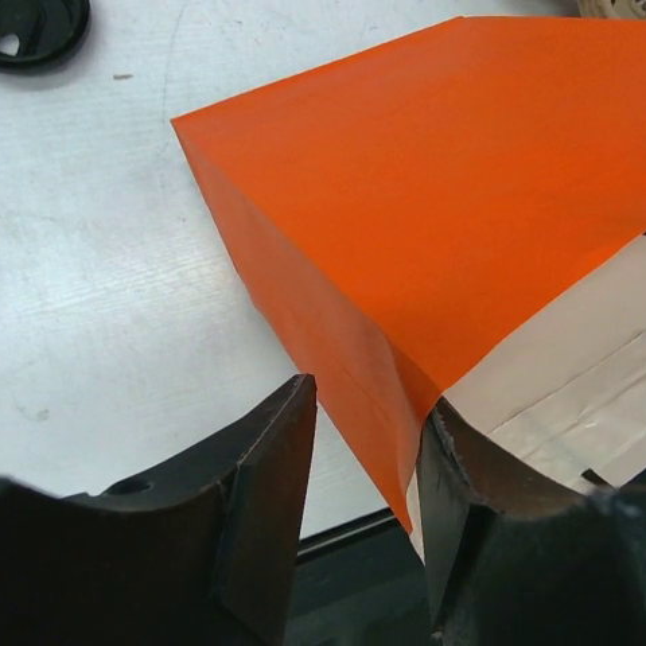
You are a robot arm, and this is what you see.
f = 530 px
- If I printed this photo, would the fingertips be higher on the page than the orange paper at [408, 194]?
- No.
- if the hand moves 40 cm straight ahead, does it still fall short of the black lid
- No.
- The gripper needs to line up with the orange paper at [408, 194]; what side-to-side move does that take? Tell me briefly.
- Close to 1.3 cm to the right.
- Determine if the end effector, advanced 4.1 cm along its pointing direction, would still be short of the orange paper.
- Yes.
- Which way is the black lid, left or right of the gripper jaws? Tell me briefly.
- Looks like left.
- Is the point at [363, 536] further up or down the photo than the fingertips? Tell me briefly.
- In the photo, the point at [363, 536] appears further down.
